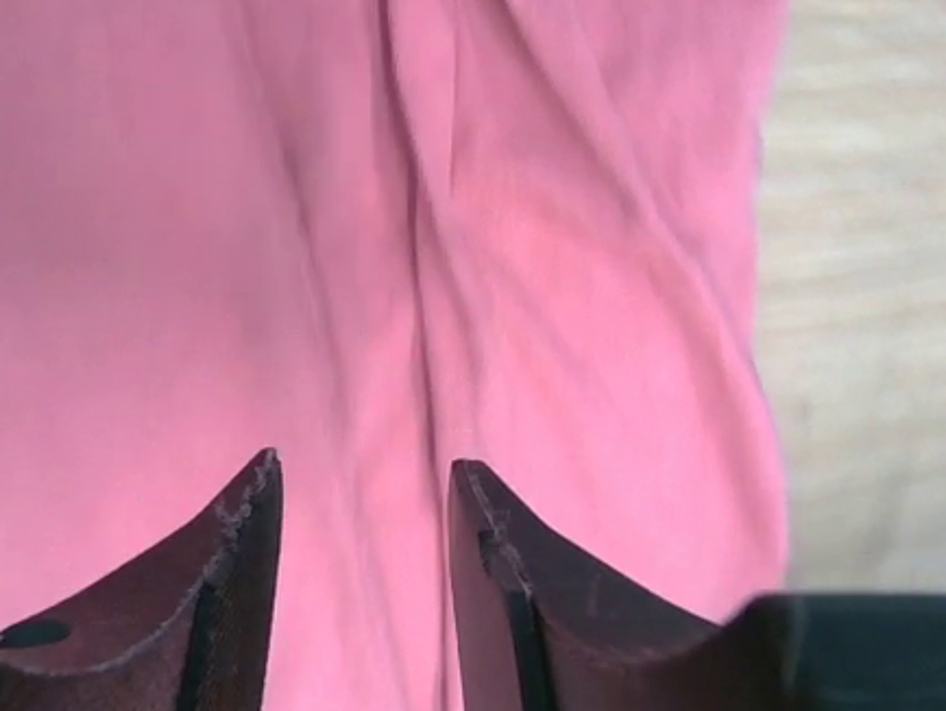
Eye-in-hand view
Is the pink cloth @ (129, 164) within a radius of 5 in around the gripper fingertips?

yes

